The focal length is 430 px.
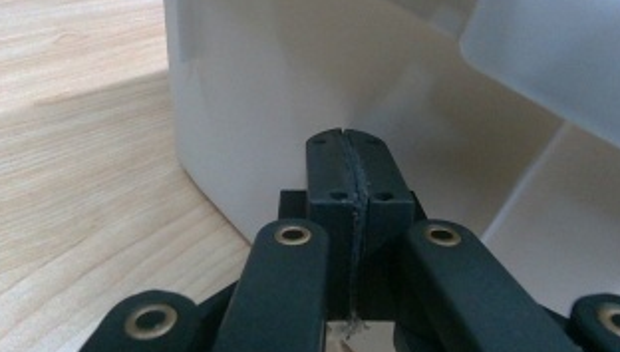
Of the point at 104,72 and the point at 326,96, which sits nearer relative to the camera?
the point at 326,96

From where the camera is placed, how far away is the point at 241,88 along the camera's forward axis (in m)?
0.14

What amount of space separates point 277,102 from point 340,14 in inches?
1.62

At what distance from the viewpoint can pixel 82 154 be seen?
7.63 inches

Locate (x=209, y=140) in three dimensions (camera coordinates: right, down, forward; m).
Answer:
(-0.041, -0.015, 0.173)

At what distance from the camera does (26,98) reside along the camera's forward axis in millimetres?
213

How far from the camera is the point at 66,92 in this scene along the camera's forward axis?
22.2 cm

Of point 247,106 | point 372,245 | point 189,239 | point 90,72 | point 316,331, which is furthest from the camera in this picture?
point 90,72

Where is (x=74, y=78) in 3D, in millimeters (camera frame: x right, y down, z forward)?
(-130, -54, 231)

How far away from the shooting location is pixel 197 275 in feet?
0.53

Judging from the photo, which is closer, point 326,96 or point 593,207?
point 593,207

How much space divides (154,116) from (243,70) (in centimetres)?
10.4

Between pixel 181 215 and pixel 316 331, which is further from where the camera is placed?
pixel 181 215

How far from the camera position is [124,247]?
0.541ft

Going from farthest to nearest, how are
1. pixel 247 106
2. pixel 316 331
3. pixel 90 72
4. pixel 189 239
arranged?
pixel 90 72
pixel 189 239
pixel 247 106
pixel 316 331

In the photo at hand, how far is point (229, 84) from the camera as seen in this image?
0.486 feet

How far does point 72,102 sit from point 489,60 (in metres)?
0.21

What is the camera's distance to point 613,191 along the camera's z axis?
7.0 cm

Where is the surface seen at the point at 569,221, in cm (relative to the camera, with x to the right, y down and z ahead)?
(4.5, 0.8, 7.6)

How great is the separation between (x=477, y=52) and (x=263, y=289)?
51 millimetres

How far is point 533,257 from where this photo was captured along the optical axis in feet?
0.27

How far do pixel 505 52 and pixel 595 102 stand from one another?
0.047ft

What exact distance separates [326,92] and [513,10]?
0.162 ft
